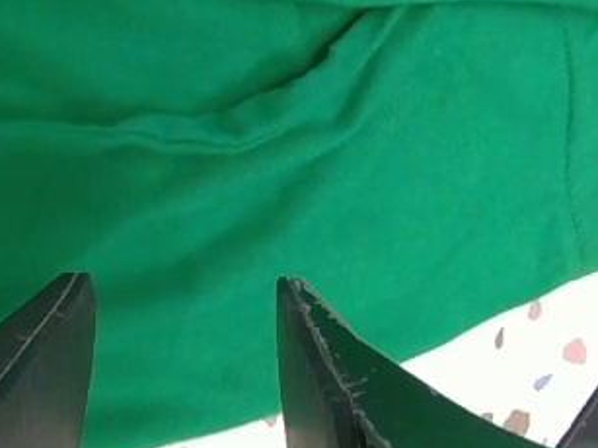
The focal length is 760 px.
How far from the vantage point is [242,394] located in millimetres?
225

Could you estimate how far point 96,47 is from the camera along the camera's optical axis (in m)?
0.168

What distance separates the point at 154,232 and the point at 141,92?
0.036 m

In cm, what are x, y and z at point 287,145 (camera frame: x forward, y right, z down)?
(20.6, -0.3, -2.2)

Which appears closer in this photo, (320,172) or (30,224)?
(30,224)

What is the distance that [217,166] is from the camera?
0.645 feet

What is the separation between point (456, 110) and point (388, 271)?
0.055 m

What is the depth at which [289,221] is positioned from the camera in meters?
0.216

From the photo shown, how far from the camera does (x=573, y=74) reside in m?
0.267

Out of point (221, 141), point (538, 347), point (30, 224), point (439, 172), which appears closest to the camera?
point (30, 224)

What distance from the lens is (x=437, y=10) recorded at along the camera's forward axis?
0.224 meters

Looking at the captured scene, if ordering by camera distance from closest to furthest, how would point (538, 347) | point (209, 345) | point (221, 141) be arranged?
point (221, 141), point (209, 345), point (538, 347)

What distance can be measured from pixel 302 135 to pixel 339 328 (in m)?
0.102

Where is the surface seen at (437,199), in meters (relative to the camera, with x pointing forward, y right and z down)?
(0.250, 0.044, -0.008)

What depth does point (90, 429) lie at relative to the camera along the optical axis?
7.70 inches

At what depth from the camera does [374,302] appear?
0.248 metres

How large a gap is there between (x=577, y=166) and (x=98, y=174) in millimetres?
183

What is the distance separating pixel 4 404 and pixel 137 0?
11.3 cm

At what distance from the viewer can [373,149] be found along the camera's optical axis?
0.226m

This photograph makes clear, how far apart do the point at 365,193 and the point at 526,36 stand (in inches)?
3.05

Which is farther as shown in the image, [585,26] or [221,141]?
[585,26]

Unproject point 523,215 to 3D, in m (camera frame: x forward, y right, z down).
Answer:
(0.278, 0.079, -0.004)

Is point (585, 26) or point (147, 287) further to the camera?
point (585, 26)
